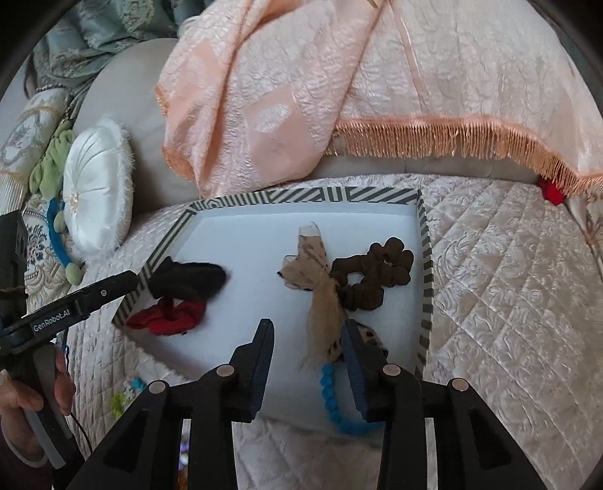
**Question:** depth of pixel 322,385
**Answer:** 15.8 cm

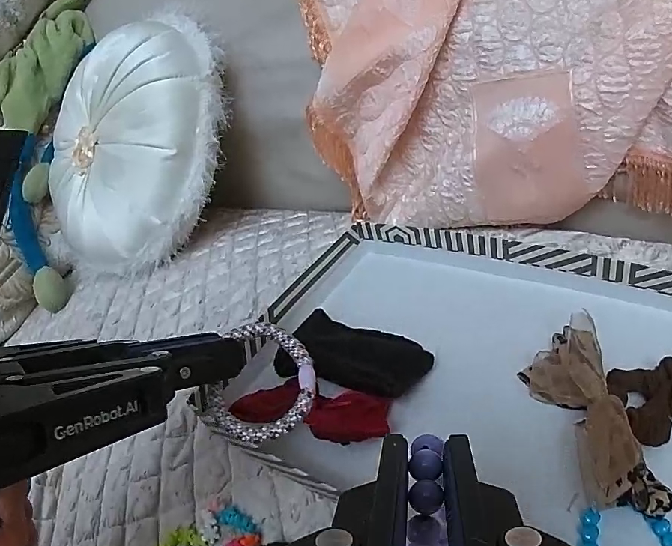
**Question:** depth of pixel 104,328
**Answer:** 52.8 cm

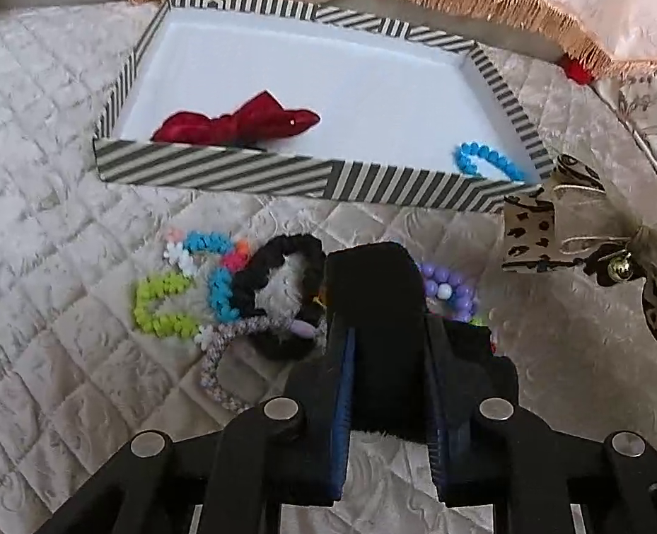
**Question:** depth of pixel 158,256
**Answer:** 23.3 cm

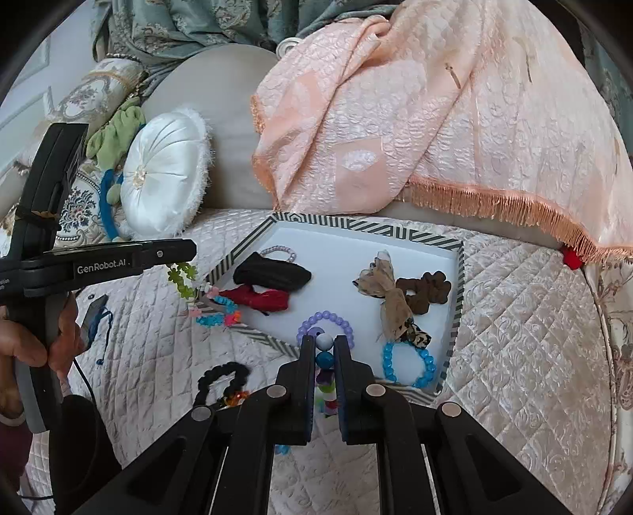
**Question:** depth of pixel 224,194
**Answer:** 64.3 cm

